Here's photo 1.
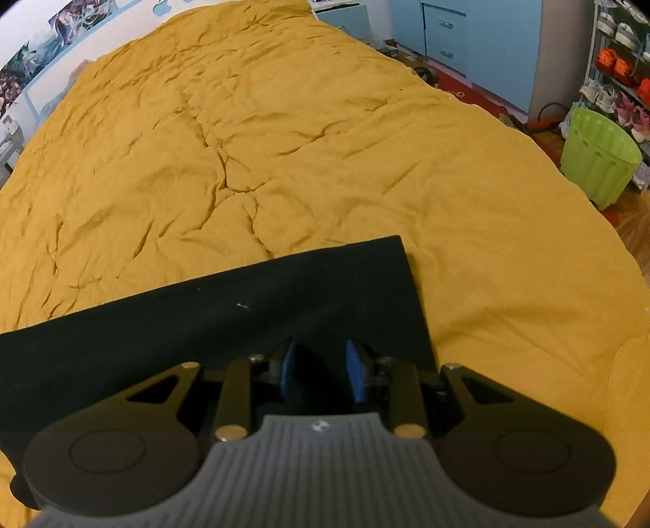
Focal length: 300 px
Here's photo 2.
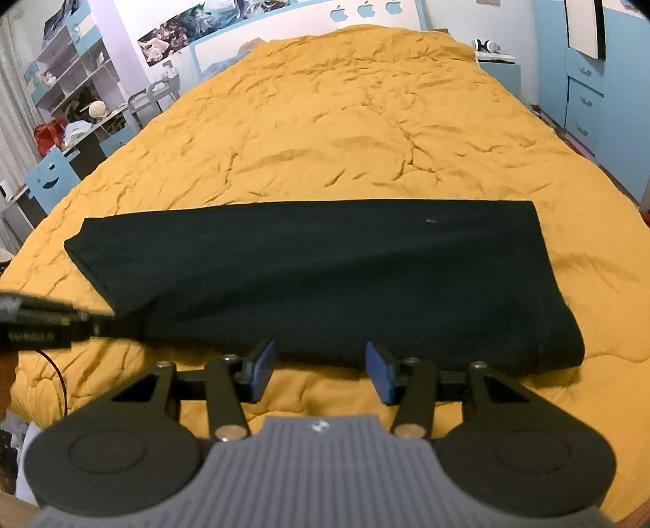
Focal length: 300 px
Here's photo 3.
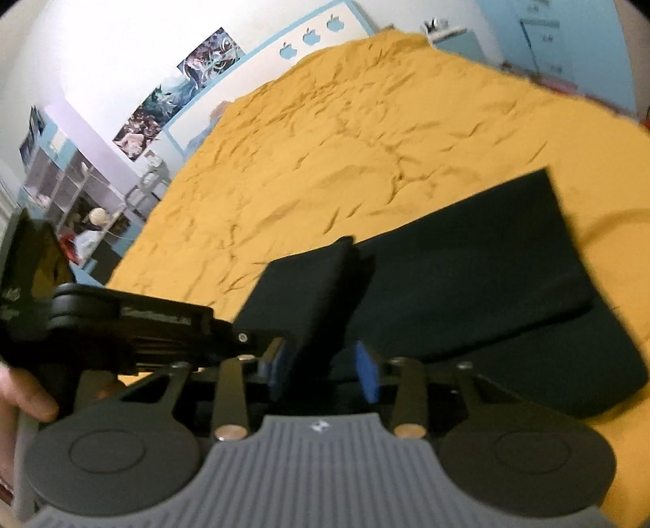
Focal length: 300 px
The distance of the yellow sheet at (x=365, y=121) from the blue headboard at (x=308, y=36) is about 1381 mm.
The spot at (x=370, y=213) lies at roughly 369 mm from the camera.
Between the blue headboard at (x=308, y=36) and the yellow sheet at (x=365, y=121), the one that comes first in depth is the yellow sheet.
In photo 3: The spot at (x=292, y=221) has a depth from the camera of 482 mm.
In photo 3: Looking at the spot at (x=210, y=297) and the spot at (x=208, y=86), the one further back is the spot at (x=208, y=86).
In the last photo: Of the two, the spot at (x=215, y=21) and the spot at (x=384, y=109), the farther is the spot at (x=215, y=21).
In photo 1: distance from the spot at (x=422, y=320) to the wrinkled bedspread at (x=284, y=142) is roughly 255 mm
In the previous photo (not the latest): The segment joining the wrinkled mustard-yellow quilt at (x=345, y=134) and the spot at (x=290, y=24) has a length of 1628 mm.
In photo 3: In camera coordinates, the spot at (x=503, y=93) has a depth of 366 mm.
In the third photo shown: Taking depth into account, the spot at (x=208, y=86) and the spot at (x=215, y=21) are 481 mm apart.
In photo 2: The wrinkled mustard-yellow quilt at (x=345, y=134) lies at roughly 506 mm from the camera.
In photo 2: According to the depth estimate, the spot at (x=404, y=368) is 94 mm from the camera.
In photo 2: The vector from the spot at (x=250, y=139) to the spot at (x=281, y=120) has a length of 105 mm.
